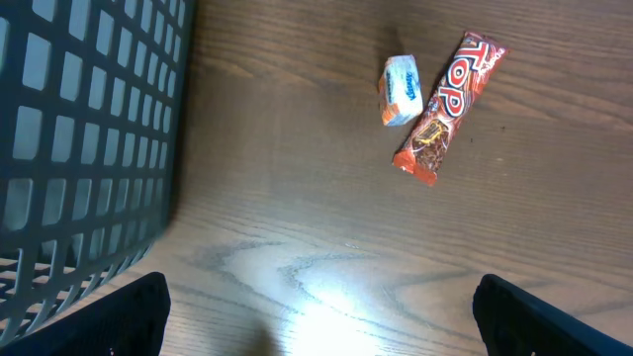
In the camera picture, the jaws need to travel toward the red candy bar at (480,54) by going up.
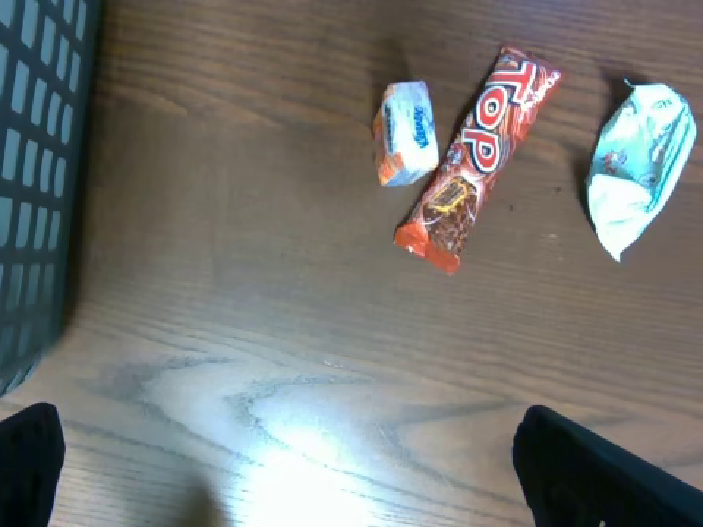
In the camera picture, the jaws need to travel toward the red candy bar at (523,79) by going up.
